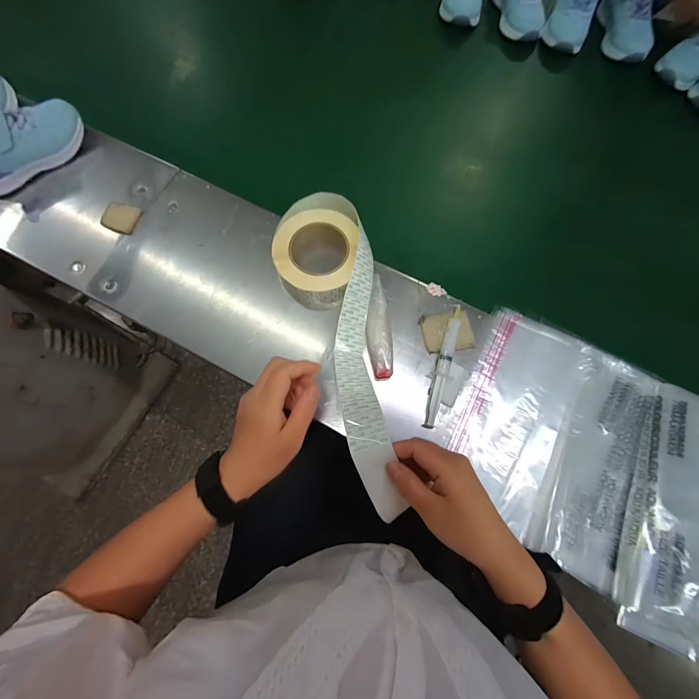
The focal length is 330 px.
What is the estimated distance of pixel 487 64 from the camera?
654 mm

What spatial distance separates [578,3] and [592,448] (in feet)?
2.53

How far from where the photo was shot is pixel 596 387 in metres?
0.42

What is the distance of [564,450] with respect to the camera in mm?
398

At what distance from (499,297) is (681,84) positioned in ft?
1.53

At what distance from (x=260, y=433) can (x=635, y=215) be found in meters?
0.66

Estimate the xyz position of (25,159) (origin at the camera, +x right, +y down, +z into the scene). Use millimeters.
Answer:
(-486, -285, 490)

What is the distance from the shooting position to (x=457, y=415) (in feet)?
1.37

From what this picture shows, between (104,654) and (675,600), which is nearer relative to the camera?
(104,654)

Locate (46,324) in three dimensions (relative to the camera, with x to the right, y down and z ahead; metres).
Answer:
(-0.732, -0.061, 0.789)

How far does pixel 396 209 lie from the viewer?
2.739ft

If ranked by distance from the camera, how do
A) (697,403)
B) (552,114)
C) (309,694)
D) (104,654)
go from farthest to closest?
(552,114) → (697,403) → (104,654) → (309,694)

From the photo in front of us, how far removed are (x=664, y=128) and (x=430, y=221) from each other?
0.43 meters

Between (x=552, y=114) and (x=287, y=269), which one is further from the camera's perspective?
(x=552, y=114)

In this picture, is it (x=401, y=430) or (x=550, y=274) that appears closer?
(x=401, y=430)

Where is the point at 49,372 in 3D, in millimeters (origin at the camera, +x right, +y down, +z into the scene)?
(-729, 55, 796)

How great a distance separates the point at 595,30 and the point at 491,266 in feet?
1.54

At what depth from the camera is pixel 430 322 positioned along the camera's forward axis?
44.8 centimetres

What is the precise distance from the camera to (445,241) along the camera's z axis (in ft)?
2.62

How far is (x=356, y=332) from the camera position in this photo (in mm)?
432

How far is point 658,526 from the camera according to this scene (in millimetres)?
353

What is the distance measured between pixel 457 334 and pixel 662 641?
1.243 ft

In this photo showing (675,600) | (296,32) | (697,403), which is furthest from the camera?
(296,32)
